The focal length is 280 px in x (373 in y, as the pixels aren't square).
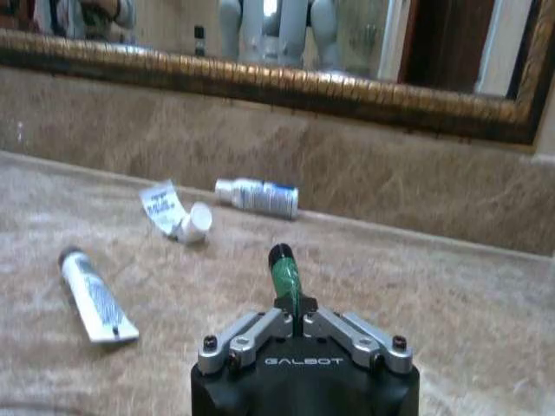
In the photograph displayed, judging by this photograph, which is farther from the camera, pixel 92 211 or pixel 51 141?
pixel 51 141

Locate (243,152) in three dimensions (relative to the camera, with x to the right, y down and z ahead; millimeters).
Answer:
(-65, -81, 501)

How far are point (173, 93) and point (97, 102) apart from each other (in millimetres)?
154

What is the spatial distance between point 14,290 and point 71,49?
15.38 inches

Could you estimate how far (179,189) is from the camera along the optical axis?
525mm

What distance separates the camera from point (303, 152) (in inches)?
19.13

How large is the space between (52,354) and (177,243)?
168mm

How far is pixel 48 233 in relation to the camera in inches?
13.31

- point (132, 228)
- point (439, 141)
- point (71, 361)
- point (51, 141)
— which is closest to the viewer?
point (71, 361)

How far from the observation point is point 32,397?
17.3cm

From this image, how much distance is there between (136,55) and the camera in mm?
483

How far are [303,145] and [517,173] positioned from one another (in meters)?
0.340

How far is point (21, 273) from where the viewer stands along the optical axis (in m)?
0.270

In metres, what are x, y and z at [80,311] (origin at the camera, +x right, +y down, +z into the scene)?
(-0.154, 0.057, 0.216)

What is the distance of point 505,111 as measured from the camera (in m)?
0.419

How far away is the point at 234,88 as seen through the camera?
47.8cm

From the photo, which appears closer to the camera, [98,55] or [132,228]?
[132,228]
